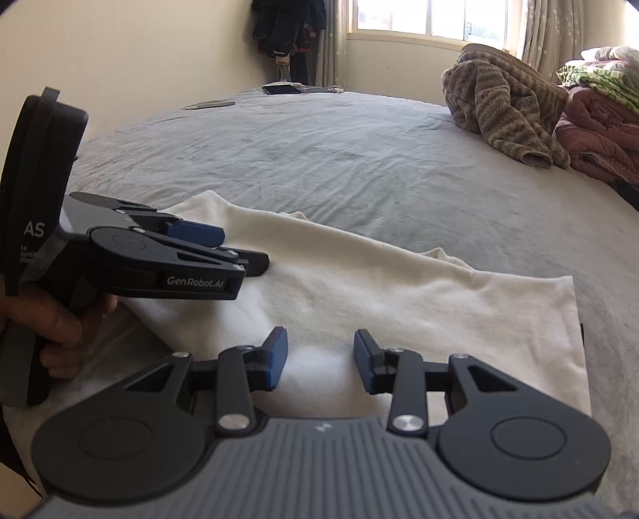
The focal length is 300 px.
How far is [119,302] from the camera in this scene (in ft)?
0.639

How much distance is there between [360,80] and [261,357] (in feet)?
8.964

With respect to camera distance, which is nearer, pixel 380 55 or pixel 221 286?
pixel 221 286

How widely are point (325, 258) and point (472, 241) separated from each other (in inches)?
6.31

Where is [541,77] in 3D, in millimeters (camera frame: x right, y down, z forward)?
(737, -627, 632)

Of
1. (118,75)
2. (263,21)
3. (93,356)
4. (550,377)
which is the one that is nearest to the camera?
(550,377)

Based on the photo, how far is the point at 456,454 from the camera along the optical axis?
0.143ft

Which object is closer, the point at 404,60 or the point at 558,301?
the point at 558,301

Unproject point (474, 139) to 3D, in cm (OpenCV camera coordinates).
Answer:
(42.0, -34.3, 68.2)

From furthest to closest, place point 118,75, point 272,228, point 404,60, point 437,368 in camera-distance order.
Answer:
1. point 404,60
2. point 118,75
3. point 272,228
4. point 437,368

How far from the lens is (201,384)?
3.24 inches

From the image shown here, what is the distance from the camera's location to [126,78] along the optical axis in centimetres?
118.4

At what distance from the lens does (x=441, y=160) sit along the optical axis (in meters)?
0.480

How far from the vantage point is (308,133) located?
1.890ft

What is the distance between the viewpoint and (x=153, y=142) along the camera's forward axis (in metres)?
0.600

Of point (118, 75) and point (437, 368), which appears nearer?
point (437, 368)

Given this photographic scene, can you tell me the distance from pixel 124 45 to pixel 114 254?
6.150ft

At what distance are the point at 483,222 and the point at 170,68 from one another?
2.021 metres

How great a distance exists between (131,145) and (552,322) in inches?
34.02

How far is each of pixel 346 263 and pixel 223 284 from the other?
100 mm

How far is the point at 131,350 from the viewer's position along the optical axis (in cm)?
16.3

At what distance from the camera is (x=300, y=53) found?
2.122 metres

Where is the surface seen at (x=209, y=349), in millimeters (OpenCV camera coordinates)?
(-56, 43, 138)
